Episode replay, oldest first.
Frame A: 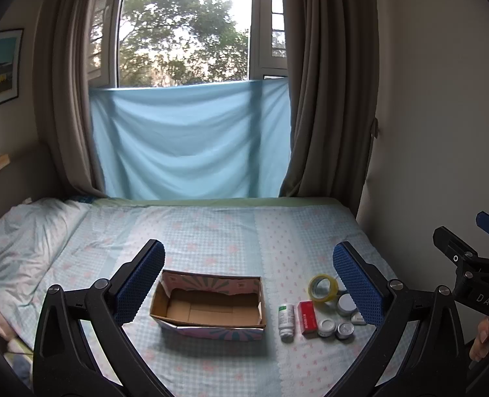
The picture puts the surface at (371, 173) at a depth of 966 millimeters.
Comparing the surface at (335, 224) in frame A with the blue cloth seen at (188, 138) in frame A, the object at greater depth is the blue cloth seen at (188, 138) in frame A.
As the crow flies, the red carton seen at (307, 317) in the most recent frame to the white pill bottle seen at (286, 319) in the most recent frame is 66 millimeters.
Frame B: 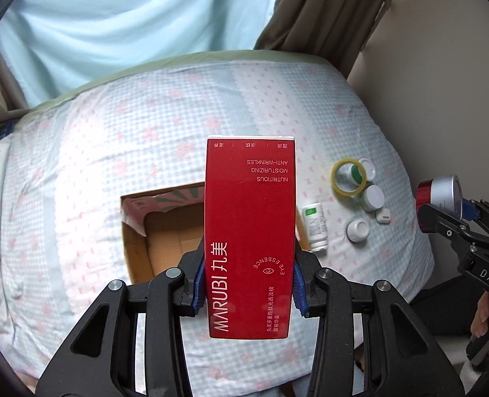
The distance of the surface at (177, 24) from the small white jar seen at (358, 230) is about 1011 millimeters.
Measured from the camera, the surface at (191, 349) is 326 millimeters away.
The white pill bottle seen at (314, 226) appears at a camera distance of 421 millimeters.
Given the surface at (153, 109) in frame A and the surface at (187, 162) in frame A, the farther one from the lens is the surface at (187, 162) in frame A.
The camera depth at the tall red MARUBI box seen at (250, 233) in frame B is 84 millimeters.
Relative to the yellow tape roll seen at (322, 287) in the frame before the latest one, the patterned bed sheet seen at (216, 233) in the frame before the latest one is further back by 246 millimeters.
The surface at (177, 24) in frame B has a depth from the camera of 573 millimeters.
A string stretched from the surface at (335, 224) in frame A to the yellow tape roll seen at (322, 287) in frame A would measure 368 millimeters.
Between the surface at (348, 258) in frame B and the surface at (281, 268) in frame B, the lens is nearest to the surface at (281, 268) in frame B.
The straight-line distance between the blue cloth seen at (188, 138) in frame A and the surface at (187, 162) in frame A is 149 millimeters.
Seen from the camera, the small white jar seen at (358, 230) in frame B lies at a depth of 429 millimeters.
